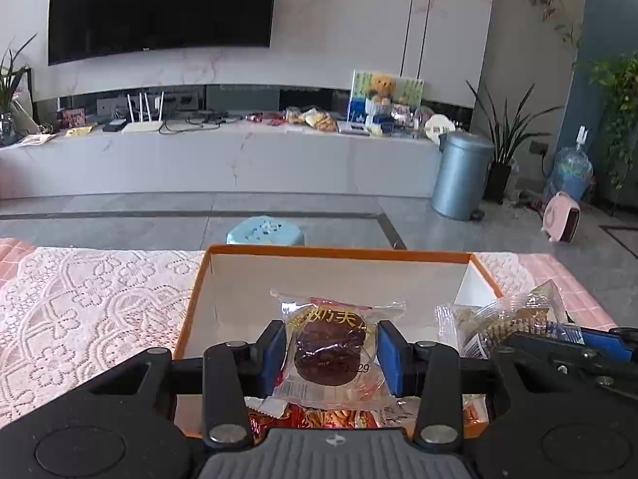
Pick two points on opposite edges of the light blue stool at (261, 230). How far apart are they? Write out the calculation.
True span ≈ 22.6 cm
Edges: (231, 229), (302, 232)
Span in the image = √((302 - 231)² + (232 - 229)²) = 71 px
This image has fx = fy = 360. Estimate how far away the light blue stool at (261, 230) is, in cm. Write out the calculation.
Distance = focal length × true span / span in the image = 360 × 22.6 / 71 = 114.6 cm
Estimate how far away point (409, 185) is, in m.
1.756
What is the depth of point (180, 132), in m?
1.451
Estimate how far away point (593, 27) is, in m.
1.512
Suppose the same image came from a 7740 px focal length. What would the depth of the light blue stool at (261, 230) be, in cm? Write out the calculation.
Distance = focal length × true span / span in the image = 7740 × 22.6 / 71 = 2463.7 cm
